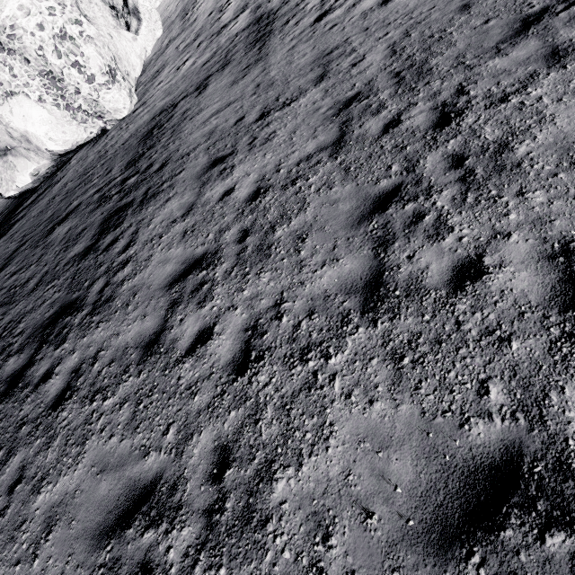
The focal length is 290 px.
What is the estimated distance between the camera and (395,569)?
8.18 ft

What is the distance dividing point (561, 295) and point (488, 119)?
3.66 meters

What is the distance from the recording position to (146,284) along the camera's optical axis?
21.7 ft

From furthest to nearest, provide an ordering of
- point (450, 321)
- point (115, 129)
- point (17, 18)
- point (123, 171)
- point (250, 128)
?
point (115, 129) > point (17, 18) > point (123, 171) > point (250, 128) > point (450, 321)

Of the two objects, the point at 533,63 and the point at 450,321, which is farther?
the point at 533,63

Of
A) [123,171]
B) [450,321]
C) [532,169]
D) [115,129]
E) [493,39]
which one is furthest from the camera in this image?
[115,129]

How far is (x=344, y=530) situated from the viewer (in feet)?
9.10

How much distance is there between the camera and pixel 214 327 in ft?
16.3

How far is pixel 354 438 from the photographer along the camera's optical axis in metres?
3.17

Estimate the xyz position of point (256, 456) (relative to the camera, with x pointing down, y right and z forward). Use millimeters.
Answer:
(2053, -376, 3484)

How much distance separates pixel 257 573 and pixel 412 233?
455 centimetres

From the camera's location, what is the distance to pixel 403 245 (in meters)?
4.32

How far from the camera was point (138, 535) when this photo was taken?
355 centimetres

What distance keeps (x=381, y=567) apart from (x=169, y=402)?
3.38 metres

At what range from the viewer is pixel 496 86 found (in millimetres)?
5496

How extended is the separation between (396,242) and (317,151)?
359 cm

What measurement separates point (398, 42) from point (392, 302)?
861 centimetres

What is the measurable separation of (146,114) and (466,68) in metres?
16.0

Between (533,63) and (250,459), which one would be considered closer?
(250,459)

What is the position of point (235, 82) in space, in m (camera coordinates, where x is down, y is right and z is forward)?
(-8.81, -2.22, 12.34)

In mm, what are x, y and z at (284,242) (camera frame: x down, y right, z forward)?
(-862, -60, 5461)

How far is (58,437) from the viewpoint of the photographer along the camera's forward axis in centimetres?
505

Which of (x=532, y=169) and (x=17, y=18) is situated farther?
(x=17, y=18)
